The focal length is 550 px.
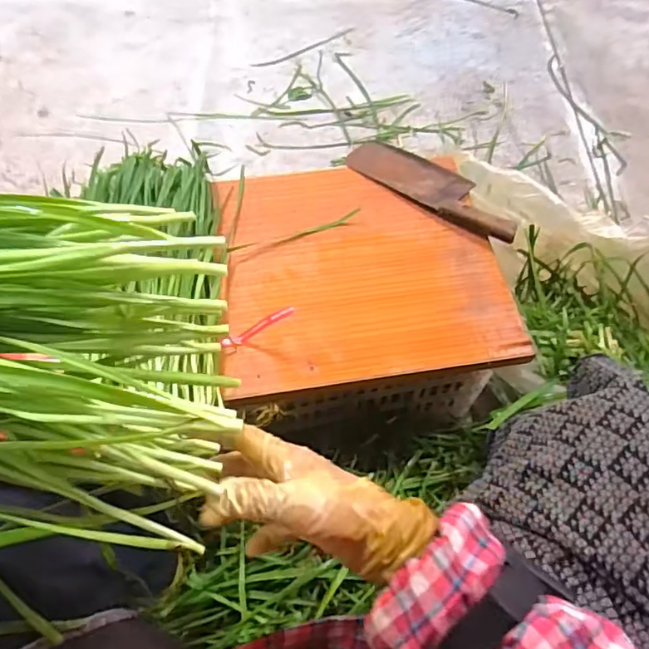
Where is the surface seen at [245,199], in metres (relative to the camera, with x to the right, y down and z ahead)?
(-0.115, -0.183, 0.811)

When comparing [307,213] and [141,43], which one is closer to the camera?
[307,213]

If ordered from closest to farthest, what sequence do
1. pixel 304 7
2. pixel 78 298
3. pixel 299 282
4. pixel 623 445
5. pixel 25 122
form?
1. pixel 78 298
2. pixel 623 445
3. pixel 299 282
4. pixel 25 122
5. pixel 304 7

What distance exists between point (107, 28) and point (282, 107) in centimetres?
60.9

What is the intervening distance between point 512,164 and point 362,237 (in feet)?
2.579

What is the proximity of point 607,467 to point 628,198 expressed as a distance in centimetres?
112.9

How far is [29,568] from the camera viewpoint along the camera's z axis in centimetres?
40.5

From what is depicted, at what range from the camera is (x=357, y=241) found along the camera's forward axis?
0.770 meters

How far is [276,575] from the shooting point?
0.690m

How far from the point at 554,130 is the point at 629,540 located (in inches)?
51.95

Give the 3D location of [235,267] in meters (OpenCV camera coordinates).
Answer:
(-0.118, -0.075, 0.736)

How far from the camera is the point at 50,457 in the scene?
0.302m

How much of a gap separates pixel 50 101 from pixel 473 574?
1.555 metres

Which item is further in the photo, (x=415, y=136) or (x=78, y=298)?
(x=415, y=136)

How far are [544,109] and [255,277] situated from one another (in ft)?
3.849

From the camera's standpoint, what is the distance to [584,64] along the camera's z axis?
1.647 metres

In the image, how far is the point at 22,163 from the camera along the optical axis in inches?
51.60

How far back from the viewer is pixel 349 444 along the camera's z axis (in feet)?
2.677

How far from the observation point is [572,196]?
1.294 m

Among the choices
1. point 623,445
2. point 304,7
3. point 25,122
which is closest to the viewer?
point 623,445

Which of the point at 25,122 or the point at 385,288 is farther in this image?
the point at 25,122

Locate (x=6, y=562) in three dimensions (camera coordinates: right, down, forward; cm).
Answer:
(-23.0, 17.2, 39.7)

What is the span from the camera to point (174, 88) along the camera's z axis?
4.846 feet
